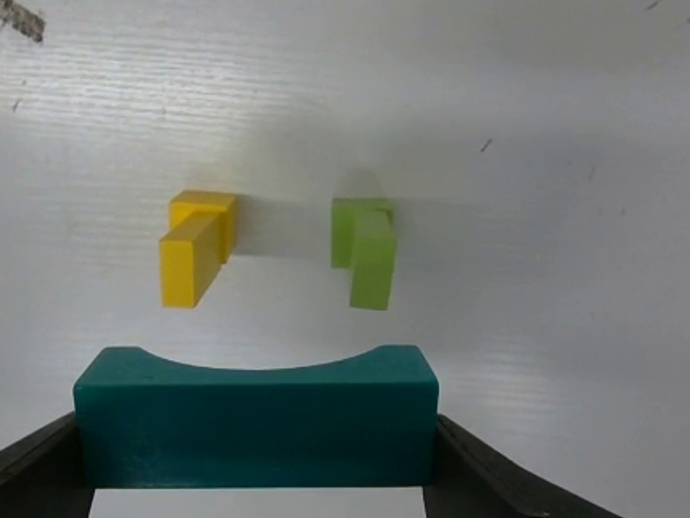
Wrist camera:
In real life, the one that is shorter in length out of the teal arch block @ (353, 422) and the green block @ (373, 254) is the green block.
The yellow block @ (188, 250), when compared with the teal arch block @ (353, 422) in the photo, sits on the left.
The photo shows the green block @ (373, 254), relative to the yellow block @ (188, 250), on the right.
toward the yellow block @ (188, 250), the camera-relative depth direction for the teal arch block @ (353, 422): farther
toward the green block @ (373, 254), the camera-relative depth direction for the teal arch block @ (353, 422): farther
